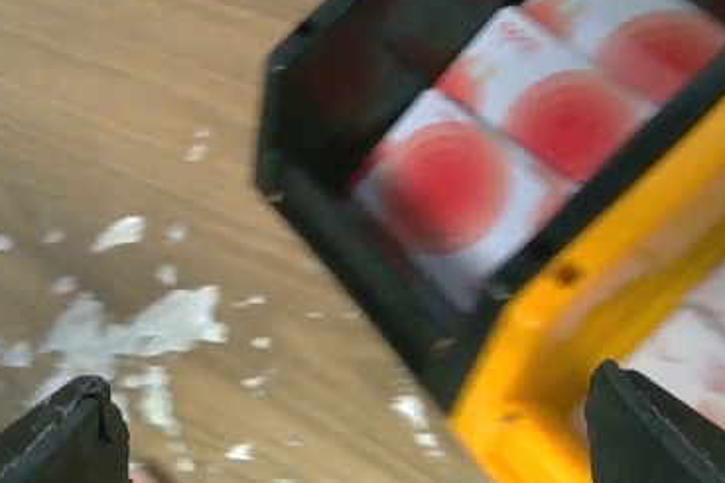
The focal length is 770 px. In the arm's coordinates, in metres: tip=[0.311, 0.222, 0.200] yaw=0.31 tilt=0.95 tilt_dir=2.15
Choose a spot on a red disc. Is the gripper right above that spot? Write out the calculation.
Red disc: at (444, 178)
Spot straight below the gripper: (532, 470)
Gap right in the picture ≈ -0.028 m
Gap up in the picture ≈ 0.108 m
Picture right, in the arm's axes = (cos(yaw), sin(yaw)) = (cos(0.31), sin(0.31)) = (0.952, 0.305)
Picture up, in the arm's axes = (-sin(yaw), cos(yaw)) = (-0.305, 0.952)
Move = gap right × picture right + gap up × picture up = -0.028 × (0.952, 0.305) + 0.108 × (-0.305, 0.952) = (-0.060, 0.094) m
Target = tip + move = (0.311, 0.222) + (-0.060, 0.094) = (0.251, 0.316) m
Length of the move = √((-0.060)² + 0.094²) = 0.112 m
Lined up (within 0.02 m)? 0.112 ≥ 0.02, so no
